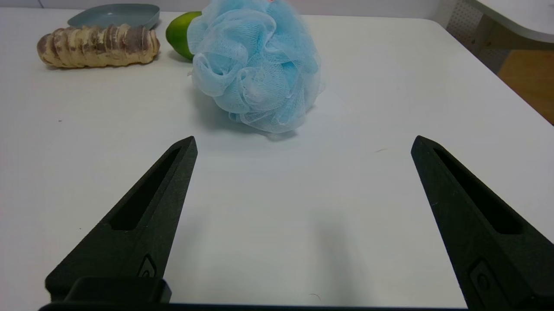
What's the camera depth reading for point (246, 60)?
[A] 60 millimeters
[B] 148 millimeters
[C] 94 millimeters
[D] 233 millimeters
[D]
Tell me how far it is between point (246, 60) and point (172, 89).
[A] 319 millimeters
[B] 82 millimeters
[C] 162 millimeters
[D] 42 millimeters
[C]
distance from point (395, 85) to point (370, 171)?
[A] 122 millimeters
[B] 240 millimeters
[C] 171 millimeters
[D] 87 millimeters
[C]
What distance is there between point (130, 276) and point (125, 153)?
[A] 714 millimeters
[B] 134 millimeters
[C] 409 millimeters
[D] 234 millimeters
[D]
